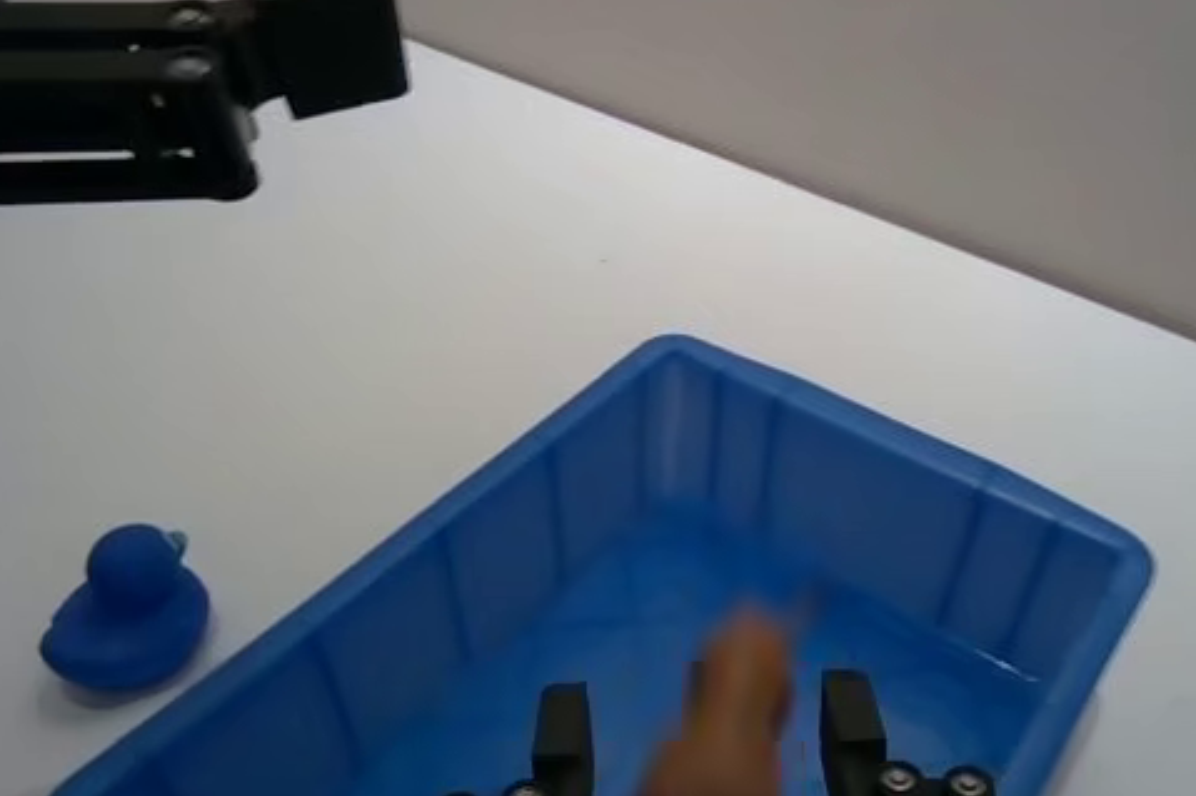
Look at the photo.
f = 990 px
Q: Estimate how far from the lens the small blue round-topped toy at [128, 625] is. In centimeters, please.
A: Approx. 31.6 centimeters.
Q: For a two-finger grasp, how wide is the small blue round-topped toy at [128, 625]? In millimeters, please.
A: Approx. 42 millimeters.
